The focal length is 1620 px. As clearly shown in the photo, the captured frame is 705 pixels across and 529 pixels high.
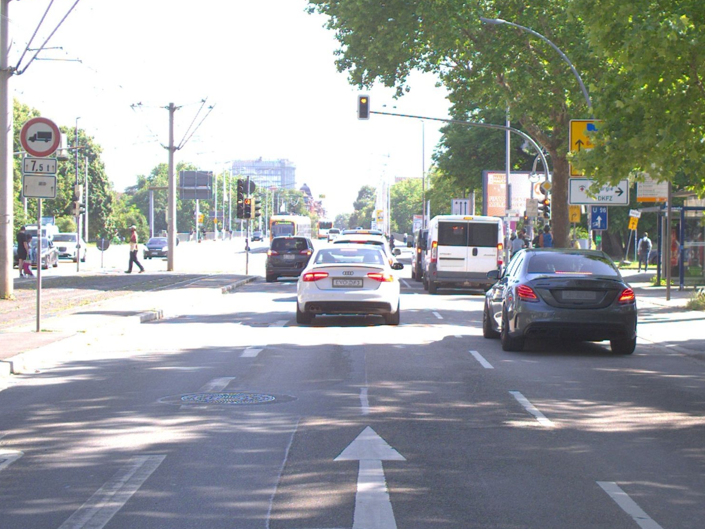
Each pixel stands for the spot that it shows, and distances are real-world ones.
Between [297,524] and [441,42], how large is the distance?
1754 inches

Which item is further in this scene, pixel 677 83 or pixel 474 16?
pixel 474 16

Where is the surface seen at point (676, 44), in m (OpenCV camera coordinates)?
(6.15, -4.15, 30.73)

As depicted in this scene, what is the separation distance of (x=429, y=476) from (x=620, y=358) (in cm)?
1092

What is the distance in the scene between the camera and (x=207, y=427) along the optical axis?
12.9 metres

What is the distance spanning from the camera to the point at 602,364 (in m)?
19.8

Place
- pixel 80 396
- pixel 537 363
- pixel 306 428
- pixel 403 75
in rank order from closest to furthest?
pixel 306 428, pixel 80 396, pixel 537 363, pixel 403 75

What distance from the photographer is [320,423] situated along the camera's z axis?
1299 cm

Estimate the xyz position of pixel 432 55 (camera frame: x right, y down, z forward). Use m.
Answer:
(3.07, -7.99, 62.47)

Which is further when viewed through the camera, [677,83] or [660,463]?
[677,83]

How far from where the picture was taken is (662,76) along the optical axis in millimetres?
31416

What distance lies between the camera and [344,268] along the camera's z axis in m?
27.3

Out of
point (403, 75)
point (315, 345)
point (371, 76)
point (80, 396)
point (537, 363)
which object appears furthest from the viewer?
point (371, 76)

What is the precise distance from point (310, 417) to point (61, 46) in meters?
25.2

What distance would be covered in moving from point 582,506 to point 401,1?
44.1 meters

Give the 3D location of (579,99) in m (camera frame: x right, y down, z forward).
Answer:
(8.23, -5.93, 58.82)

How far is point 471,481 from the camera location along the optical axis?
33.3ft

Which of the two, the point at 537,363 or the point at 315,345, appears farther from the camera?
the point at 315,345

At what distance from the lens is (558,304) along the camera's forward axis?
21.4m

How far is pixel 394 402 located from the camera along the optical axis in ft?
48.0

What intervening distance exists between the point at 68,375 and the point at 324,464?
7.87 metres

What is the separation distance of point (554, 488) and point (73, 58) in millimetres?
29635

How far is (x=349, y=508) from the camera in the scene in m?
9.10
